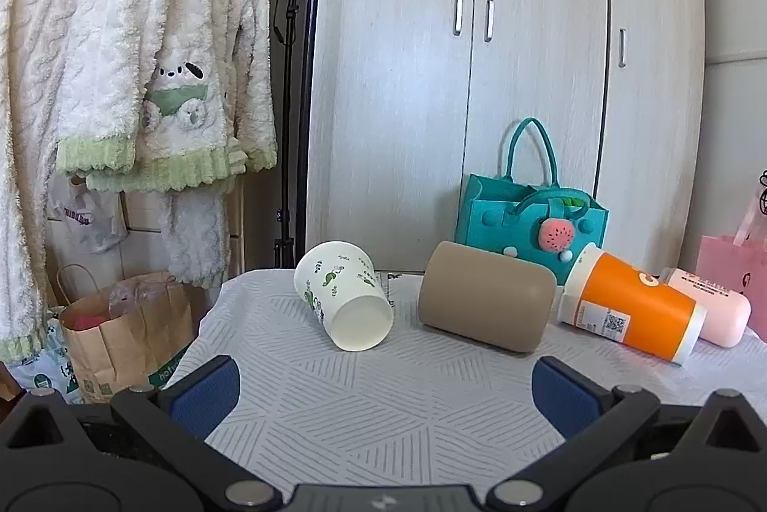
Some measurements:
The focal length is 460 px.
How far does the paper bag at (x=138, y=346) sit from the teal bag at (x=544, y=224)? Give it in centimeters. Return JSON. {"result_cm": 85.1}
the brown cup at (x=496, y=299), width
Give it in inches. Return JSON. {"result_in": 2.9}
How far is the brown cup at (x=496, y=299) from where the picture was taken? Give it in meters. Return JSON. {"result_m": 0.352}
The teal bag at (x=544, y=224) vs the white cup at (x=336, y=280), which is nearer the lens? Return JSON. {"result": "white cup"}
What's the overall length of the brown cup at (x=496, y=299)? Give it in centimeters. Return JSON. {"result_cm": 10.5}
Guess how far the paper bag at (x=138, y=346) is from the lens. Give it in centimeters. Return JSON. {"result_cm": 84.5}
